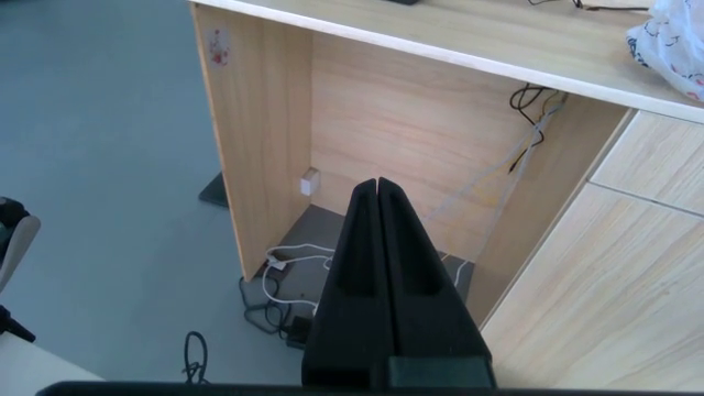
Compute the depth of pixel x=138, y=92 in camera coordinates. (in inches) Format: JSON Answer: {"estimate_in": 80.8}
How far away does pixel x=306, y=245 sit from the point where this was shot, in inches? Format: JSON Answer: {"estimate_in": 52.1}
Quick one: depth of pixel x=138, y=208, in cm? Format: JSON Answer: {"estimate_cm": 148.4}
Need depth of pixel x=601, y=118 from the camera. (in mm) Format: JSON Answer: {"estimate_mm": 619}
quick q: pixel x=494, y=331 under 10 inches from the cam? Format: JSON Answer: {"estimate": false}
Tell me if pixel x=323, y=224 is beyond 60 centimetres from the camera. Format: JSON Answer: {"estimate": true}
